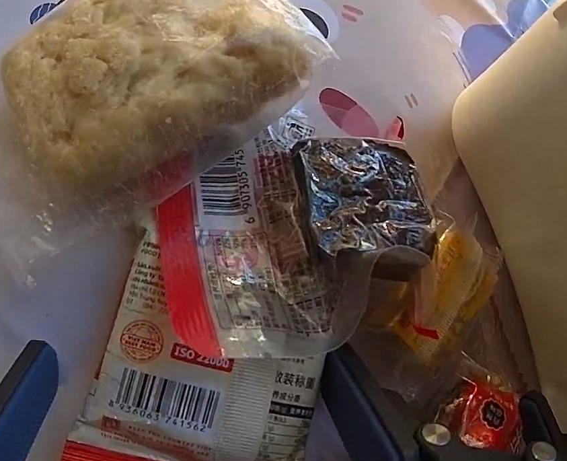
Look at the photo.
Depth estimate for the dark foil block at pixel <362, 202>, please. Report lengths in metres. 0.111
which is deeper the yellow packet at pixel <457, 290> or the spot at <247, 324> yellow packet at pixel <457, 290>
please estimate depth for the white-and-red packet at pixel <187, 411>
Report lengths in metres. 0.098
